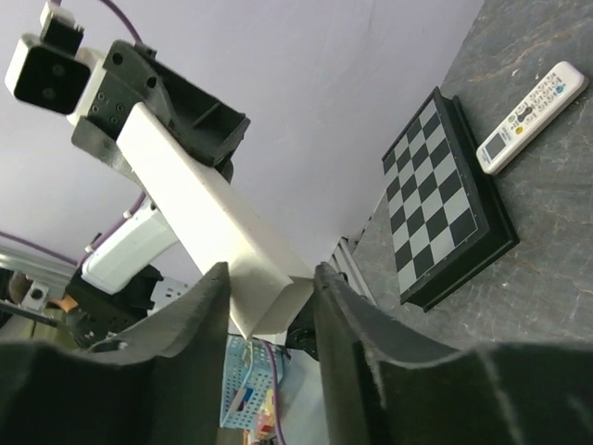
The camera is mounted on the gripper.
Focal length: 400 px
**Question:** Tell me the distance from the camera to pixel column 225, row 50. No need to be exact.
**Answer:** 72 centimeters.

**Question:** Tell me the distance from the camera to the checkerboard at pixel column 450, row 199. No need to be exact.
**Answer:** 50 centimeters.

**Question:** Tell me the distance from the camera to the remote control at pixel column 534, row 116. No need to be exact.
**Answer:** 44 centimeters.

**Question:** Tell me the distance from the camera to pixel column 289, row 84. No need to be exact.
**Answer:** 76 centimeters.

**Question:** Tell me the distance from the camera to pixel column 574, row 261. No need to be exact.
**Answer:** 36 centimeters.

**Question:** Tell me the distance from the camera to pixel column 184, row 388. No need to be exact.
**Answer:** 7 centimeters.

